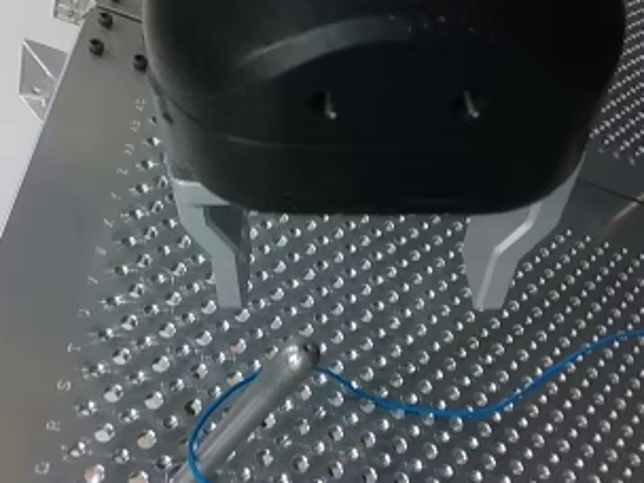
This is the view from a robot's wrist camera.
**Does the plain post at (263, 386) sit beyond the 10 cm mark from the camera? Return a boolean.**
true

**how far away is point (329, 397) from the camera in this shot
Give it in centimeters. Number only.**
36.2

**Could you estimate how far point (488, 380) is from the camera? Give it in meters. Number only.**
0.418

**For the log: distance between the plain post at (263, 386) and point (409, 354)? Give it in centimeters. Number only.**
21.8

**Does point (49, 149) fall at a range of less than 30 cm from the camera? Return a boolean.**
false

